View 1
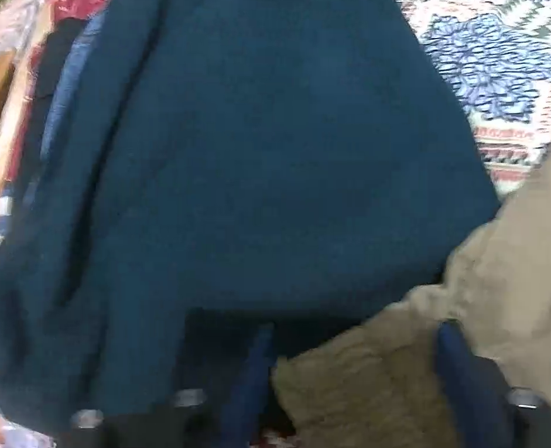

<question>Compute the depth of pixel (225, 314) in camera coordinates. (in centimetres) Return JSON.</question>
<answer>{"answer_cm": 12.6}</answer>
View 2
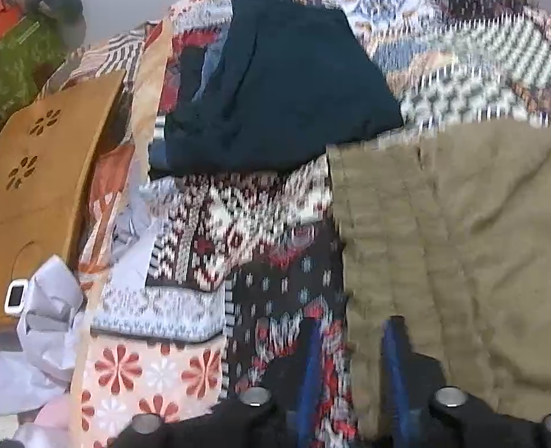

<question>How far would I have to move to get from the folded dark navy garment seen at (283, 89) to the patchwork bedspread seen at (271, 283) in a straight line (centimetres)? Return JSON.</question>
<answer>{"answer_cm": 24.7}</answer>
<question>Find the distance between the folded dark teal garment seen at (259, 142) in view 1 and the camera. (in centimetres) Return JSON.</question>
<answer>{"answer_cm": 14.5}</answer>
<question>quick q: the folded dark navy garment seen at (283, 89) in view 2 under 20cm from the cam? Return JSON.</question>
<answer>{"answer": false}</answer>
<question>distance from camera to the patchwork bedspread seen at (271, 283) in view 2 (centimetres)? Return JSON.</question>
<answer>{"answer_cm": 23.0}</answer>
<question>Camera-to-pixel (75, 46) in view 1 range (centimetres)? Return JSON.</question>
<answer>{"answer_cm": 19.2}</answer>
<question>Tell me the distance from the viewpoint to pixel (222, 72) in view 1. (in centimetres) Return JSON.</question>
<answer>{"answer_cm": 15.6}</answer>
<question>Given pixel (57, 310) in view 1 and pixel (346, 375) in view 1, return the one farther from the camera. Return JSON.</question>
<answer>{"answer": "pixel (57, 310) in view 1"}</answer>
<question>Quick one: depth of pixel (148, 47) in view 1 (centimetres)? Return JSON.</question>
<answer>{"answer_cm": 15.9}</answer>
